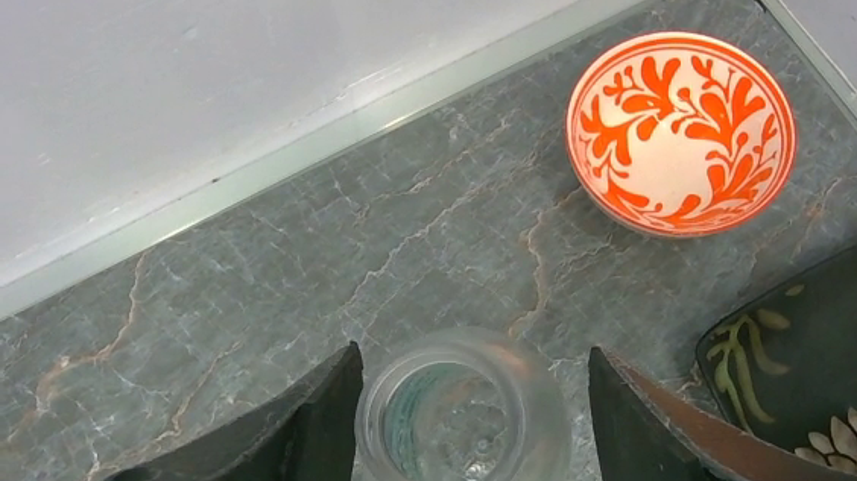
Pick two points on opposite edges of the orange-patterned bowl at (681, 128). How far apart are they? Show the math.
Real size ≈ 11.5 cm
Edge pixels: (566, 134), (795, 134)
Size in pixels = 795 - 566 = 229 px
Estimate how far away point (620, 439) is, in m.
0.12
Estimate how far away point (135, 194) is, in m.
0.36
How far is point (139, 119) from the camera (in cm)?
31.4
